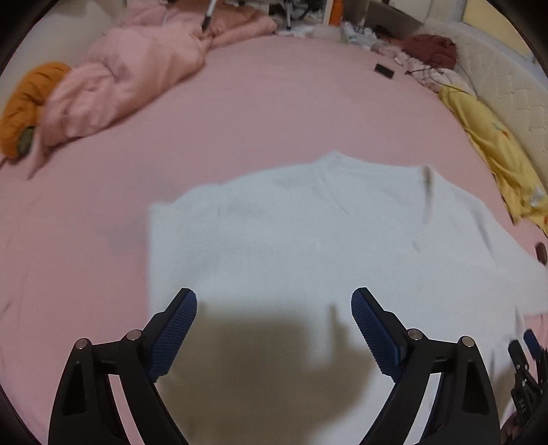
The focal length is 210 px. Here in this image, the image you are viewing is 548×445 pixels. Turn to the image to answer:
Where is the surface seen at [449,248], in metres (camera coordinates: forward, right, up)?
(0.148, 0.166, -0.015)

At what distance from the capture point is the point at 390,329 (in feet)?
0.23

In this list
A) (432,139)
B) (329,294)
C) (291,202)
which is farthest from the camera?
(432,139)

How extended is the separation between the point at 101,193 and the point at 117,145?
2.72 inches

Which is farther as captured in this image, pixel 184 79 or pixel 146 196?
pixel 184 79

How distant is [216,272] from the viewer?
12.8cm

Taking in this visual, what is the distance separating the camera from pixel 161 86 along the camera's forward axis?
0.750 ft

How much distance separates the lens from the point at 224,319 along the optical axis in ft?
0.39

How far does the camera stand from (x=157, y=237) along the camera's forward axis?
137mm

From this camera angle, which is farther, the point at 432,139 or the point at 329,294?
the point at 432,139

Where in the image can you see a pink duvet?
(130, 75)

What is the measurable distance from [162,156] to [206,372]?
7.43 inches

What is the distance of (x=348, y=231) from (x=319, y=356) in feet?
0.29

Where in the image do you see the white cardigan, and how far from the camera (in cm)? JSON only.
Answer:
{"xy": [308, 240], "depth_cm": 14.2}

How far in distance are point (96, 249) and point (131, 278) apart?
5.2 centimetres

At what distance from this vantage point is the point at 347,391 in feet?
0.34

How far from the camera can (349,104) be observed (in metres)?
0.23

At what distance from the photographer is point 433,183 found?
178mm

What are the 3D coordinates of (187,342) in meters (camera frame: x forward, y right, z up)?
(0.111, -0.054, -0.068)
